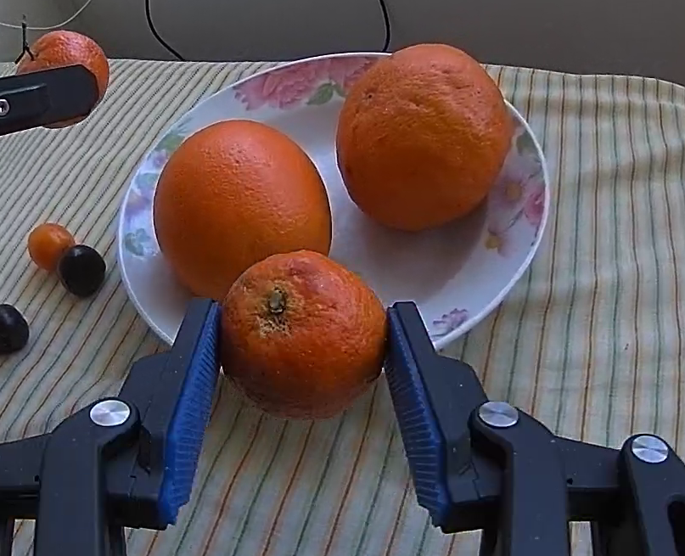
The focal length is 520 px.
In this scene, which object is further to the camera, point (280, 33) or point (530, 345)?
point (280, 33)

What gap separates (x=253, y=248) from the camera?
0.535 feet

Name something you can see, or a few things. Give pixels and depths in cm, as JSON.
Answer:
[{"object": "striped cloth", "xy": [675, 283], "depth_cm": 18.3}]

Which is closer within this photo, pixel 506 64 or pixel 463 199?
pixel 463 199

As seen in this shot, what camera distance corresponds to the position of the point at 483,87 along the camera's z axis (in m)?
0.171

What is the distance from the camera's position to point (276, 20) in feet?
1.623

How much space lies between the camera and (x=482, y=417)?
0.081 meters

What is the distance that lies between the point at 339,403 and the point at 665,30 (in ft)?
1.520

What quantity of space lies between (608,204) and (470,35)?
30.9cm

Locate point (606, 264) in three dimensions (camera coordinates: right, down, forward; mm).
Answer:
(108, -2, 197)

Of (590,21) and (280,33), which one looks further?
(280,33)

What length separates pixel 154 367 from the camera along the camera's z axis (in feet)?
0.300

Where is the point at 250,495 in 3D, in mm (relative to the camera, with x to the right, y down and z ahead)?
(-29, 74, 164)

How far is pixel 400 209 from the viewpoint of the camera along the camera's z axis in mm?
184

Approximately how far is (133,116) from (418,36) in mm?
297

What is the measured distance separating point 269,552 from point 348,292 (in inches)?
3.85

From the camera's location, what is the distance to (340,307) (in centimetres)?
11.0

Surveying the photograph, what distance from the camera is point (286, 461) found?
6.75 inches
